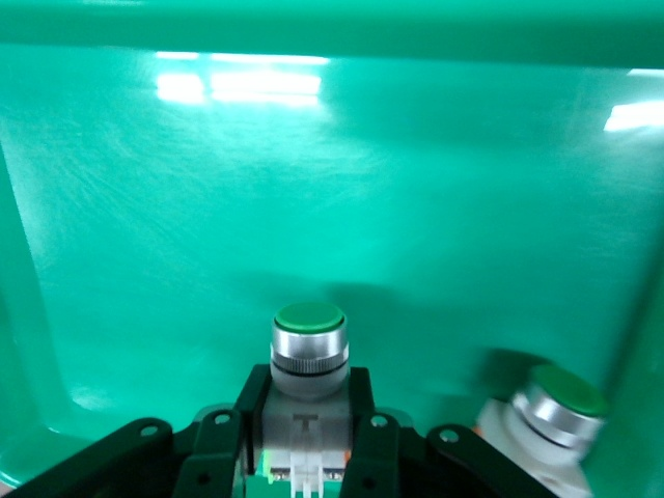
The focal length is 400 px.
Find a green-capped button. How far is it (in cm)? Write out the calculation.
Location: (303, 316)
Endpoints: (275, 317), (343, 317)
Apparent size = 343 - 275 = 68 px
Real size ~ 2.4 cm
Depth = focal length * real size / apparent size = 400 * 2.4 / 68 = 14.1 cm
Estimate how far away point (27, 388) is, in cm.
23.0
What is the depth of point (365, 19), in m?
0.12
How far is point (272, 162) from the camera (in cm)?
15.7
